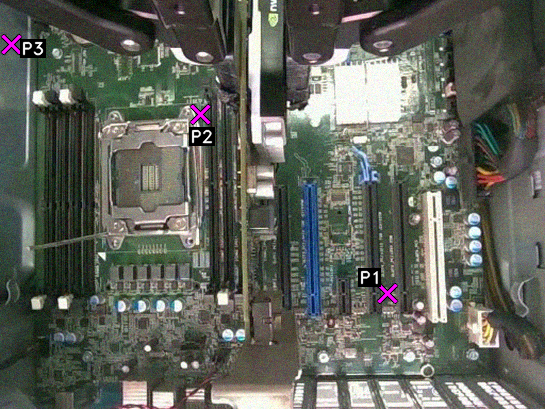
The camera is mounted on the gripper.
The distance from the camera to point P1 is 0.284 m.
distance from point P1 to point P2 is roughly 0.184 m
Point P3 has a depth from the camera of 0.305 m.
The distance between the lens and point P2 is 0.310 m.
